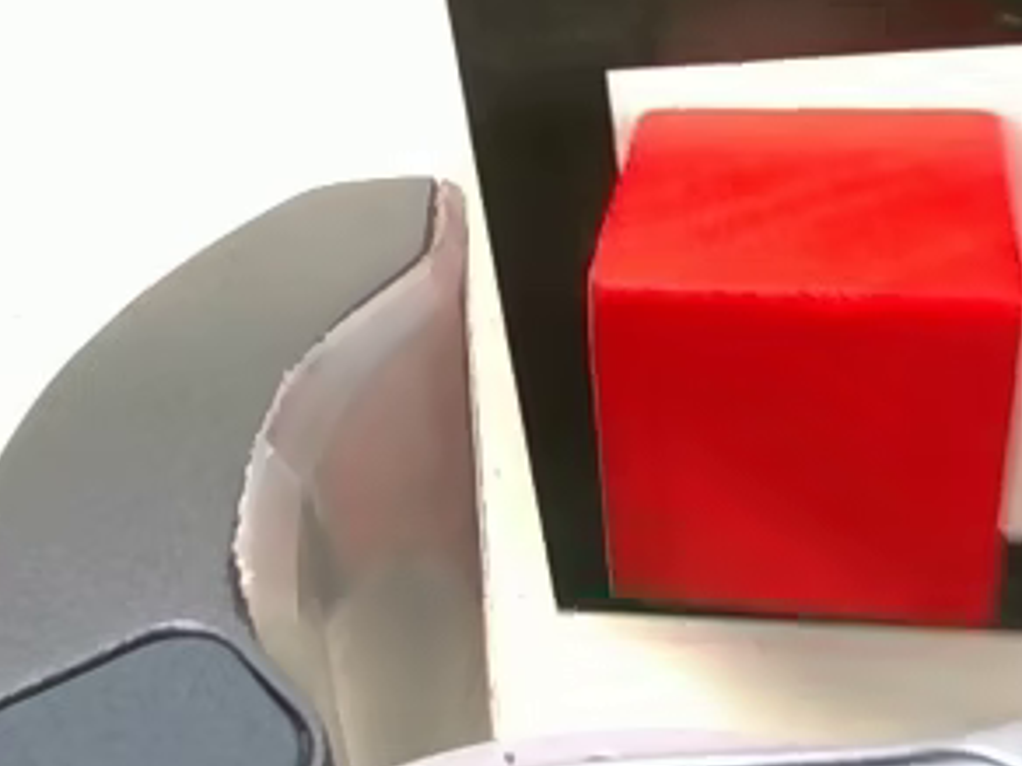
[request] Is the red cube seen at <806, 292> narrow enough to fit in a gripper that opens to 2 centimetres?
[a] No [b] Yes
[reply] a
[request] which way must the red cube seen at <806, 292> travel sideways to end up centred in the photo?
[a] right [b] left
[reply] b
